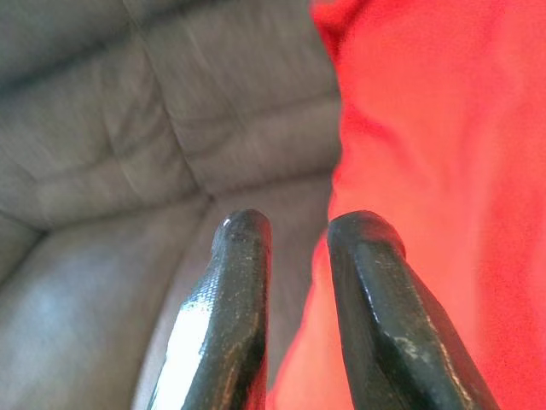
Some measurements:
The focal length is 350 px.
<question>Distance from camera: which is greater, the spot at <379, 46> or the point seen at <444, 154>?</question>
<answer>spot at <379, 46></answer>
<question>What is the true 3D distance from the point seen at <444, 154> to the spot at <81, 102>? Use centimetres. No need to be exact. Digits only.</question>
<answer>65</answer>
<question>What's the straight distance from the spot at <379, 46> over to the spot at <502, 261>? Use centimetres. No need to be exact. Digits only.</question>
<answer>29</answer>
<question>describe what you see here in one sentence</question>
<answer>two dark, worn gripper fingers reach up from the bottom, with bright red fabric on the right and what looks like a grey-brown couch on the left.</answer>
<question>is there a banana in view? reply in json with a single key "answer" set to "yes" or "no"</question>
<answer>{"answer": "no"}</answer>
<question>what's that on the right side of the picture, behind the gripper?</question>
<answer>a piece of red fabric</answer>
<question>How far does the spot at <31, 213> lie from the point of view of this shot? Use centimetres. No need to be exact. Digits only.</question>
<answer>84</answer>
